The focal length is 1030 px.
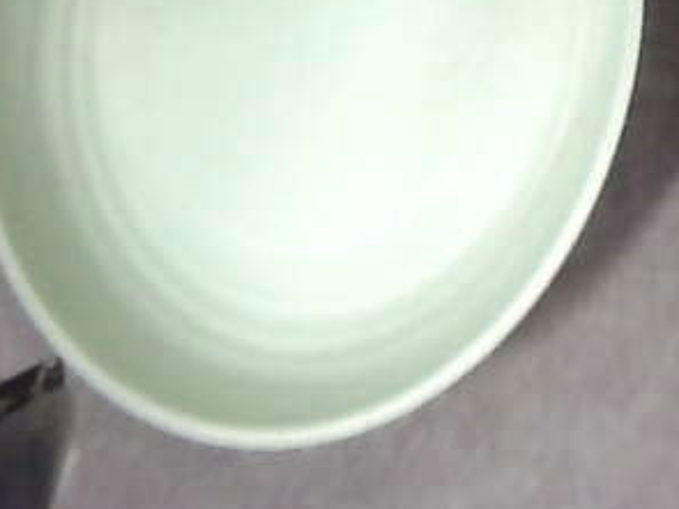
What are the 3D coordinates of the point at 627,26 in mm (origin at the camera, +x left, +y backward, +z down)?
(-58, -204, -46)

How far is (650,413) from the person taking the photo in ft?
0.734

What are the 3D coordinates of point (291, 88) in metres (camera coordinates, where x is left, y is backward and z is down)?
(0.013, -0.270, -0.043)

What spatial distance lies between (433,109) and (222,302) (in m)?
0.080

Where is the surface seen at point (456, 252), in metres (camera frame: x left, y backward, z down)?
(-0.027, -0.242, 0.000)

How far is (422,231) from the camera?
0.249 meters

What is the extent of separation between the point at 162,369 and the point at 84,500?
6.4cm

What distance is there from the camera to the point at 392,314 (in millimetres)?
251

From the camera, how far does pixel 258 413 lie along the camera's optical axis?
25.7 centimetres

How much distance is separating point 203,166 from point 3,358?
0.100 meters

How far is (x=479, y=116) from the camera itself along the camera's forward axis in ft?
0.785

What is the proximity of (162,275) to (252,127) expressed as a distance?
4.8cm

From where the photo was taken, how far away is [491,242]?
0.769 feet

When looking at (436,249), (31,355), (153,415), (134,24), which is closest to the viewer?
(436,249)

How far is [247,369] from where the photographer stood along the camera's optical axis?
0.888 ft

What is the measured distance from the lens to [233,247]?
281mm

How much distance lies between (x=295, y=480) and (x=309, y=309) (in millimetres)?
46

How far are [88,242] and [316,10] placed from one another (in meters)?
0.094

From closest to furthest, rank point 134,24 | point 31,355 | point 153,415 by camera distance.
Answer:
point 153,415 → point 134,24 → point 31,355

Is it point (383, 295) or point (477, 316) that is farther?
point (383, 295)

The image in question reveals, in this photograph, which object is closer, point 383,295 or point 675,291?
point 675,291

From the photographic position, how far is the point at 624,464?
227 mm

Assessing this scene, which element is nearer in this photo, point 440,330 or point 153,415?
point 440,330
